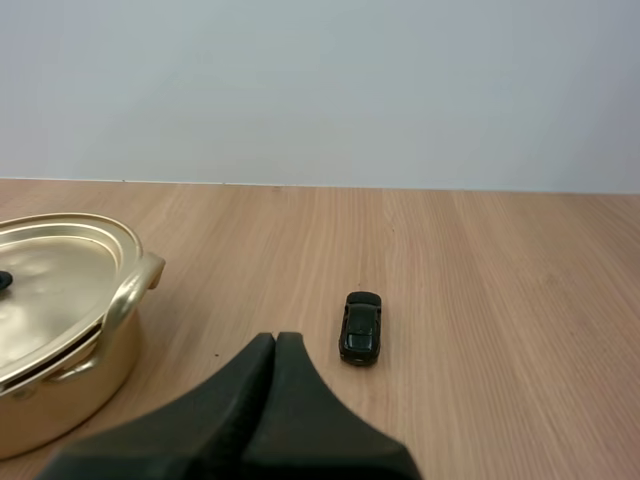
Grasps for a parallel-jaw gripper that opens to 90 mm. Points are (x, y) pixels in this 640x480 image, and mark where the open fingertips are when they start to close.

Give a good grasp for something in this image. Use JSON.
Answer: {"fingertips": [[327, 327], [395, 334]]}

